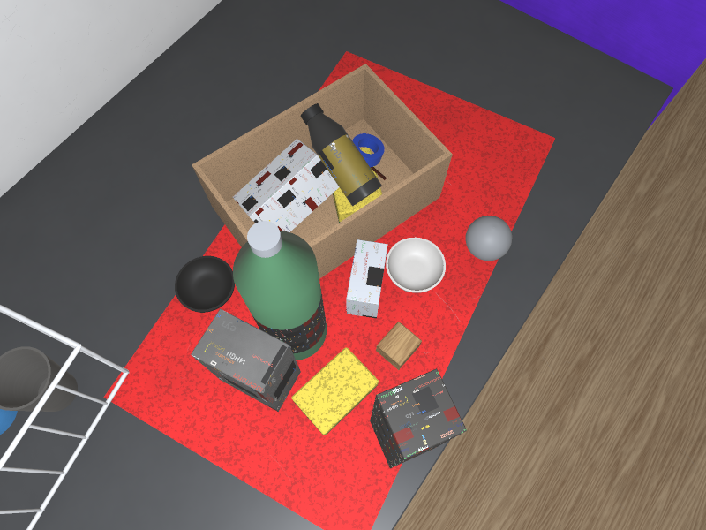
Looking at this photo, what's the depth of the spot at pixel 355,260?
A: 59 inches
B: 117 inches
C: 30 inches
C: 30 inches
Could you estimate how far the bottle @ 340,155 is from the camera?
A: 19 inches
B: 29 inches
B: 29 inches
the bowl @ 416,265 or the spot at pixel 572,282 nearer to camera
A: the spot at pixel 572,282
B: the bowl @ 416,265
B: the bowl @ 416,265
